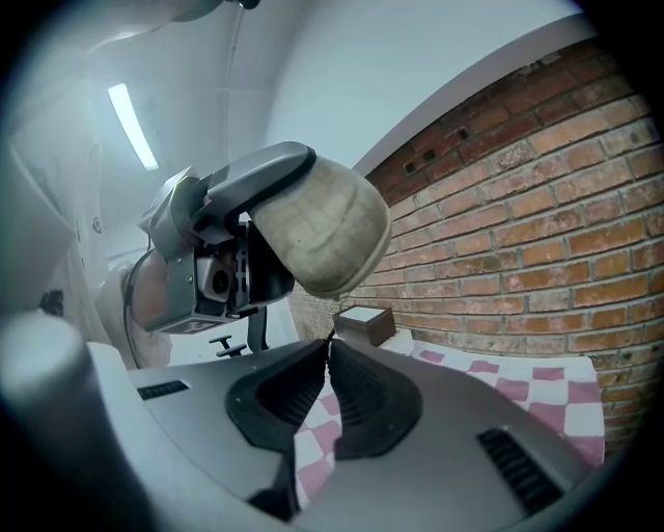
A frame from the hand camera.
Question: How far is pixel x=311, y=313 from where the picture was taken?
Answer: About 151.5 centimetres.

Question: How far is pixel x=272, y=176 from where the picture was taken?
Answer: About 10.6 centimetres.

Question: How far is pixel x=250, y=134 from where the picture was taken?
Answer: About 157.6 centimetres.

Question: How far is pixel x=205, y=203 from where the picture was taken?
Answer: About 10.6 centimetres.

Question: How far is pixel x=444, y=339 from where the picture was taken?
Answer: About 44.0 centimetres.

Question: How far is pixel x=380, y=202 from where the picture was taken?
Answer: About 9.8 centimetres.

